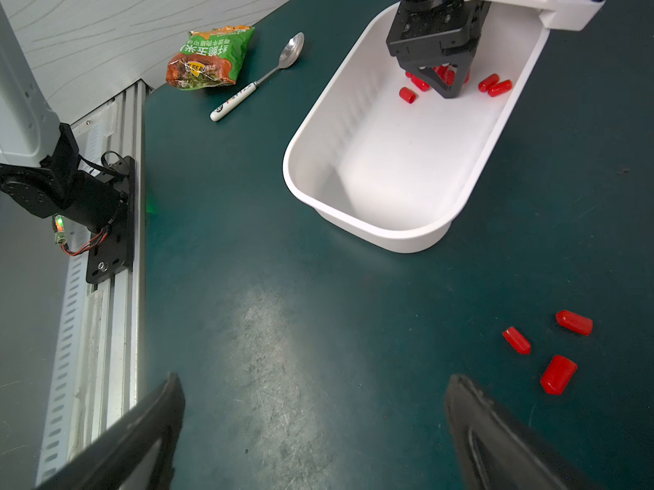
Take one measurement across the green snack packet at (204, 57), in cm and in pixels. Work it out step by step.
Real size: about 12.3 cm
Edges: (169, 62), (245, 53)
Size in the image = sqrt((245 - 169)^2 + (62 - 53)^2) = 77 px
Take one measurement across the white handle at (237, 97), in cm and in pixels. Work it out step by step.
Real size: about 8.9 cm
Edges: (211, 119), (256, 83)
Size in the image = sqrt((256 - 211)^2 + (119 - 83)^2) = 58 px
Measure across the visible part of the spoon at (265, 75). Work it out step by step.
Real size: about 18.1 cm
Edges: (217, 120), (303, 40)
Size in the image = sqrt((303 - 217)^2 + (120 - 40)^2) = 117 px
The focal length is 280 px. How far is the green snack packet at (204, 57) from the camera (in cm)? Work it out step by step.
Distance = focal length * real size / size in the image = 280 * 12.3 / 77 = 44.7 cm
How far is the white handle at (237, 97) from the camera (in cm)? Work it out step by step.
Distance = focal length * real size / size in the image = 280 * 8.9 / 58 = 43.0 cm
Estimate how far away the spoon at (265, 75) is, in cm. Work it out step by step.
Distance = focal length * real size / size in the image = 280 * 18.1 / 117 = 43.3 cm
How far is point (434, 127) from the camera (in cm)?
30.9
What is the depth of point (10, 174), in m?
0.293
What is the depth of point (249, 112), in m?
0.431
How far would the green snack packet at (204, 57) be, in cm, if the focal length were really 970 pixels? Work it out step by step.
Distance = focal length * real size / size in the image = 970 * 12.3 / 77 = 154.9 cm
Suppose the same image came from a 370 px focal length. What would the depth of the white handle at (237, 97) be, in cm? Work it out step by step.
Distance = focal length * real size / size in the image = 370 * 8.9 / 58 = 56.8 cm
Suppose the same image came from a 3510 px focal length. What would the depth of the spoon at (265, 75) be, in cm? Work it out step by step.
Distance = focal length * real size / size in the image = 3510 * 18.1 / 117 = 543.0 cm
